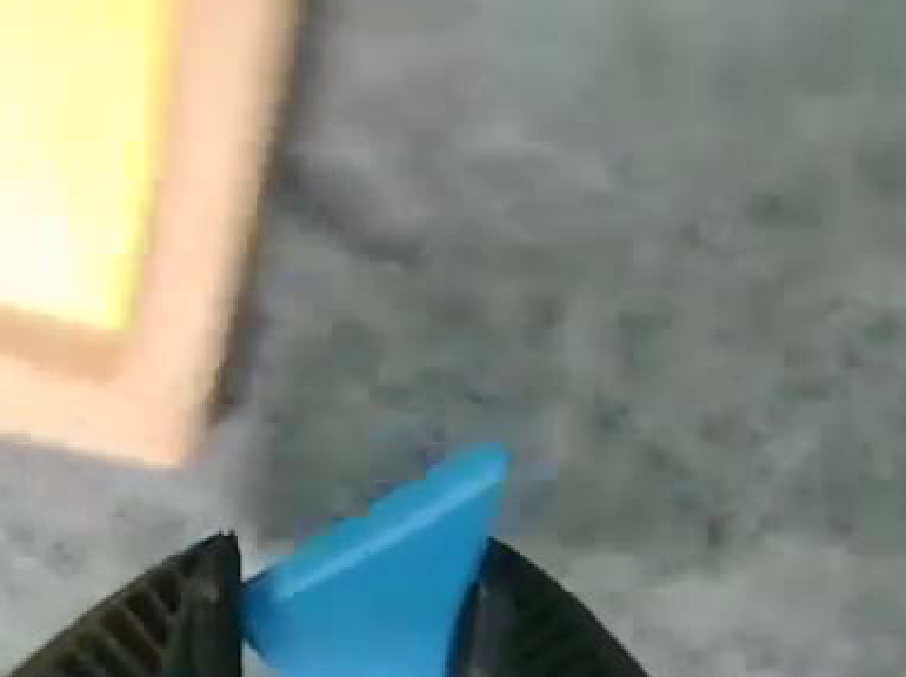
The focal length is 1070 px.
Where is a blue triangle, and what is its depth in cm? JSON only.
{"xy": [391, 652], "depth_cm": 11.9}
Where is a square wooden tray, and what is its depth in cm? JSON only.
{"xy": [227, 149], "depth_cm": 10.2}
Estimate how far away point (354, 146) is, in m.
0.111
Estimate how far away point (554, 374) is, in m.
0.120
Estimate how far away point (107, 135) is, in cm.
10.6
